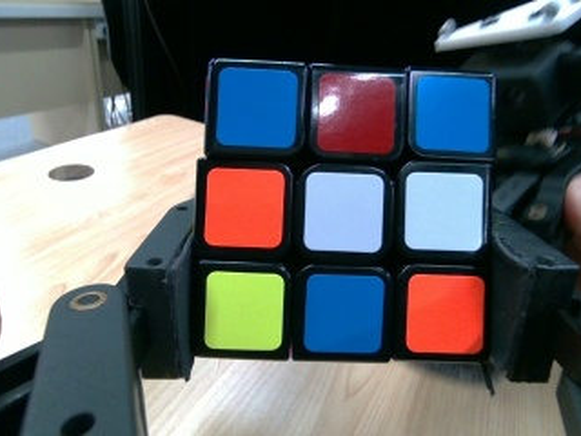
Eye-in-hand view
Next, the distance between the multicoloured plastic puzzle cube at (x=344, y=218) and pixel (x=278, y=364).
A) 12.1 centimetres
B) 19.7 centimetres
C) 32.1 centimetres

B) 19.7 centimetres

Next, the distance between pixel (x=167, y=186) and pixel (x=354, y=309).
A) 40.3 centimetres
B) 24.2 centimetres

A) 40.3 centimetres

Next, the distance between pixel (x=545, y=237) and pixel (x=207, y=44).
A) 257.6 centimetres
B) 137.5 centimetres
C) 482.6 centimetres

B) 137.5 centimetres

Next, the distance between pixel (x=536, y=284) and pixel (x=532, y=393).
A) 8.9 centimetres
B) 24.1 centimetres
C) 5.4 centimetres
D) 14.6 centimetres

B) 24.1 centimetres

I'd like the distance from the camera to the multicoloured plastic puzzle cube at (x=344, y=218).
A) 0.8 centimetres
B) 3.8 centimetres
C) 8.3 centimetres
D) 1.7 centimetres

C) 8.3 centimetres

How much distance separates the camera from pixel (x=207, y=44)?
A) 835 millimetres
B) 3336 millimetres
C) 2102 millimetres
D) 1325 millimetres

D) 1325 millimetres

